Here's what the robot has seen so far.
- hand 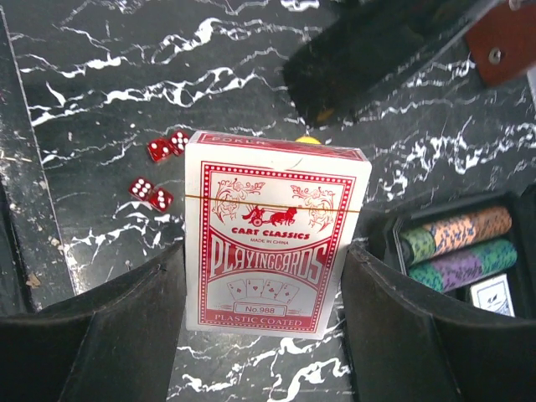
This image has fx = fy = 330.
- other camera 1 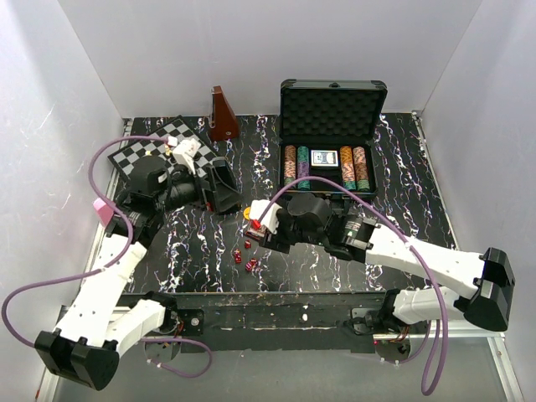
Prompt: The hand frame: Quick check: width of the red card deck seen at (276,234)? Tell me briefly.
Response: About 2.5 inches across.

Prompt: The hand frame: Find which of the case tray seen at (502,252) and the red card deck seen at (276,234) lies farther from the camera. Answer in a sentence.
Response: The case tray is further.

